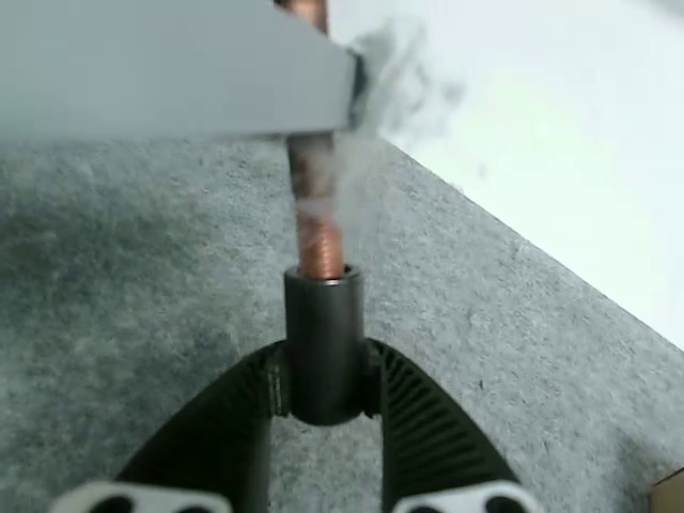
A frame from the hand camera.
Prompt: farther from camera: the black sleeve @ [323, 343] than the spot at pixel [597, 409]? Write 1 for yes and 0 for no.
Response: 0

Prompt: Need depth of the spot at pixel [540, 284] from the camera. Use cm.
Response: 40.1 centimetres

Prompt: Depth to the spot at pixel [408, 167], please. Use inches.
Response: 19.0 inches

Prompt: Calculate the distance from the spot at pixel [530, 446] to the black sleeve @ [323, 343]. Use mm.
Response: 190 millimetres

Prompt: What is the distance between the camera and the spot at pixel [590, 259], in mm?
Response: 427 millimetres

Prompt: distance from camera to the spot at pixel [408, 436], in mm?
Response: 93 millimetres

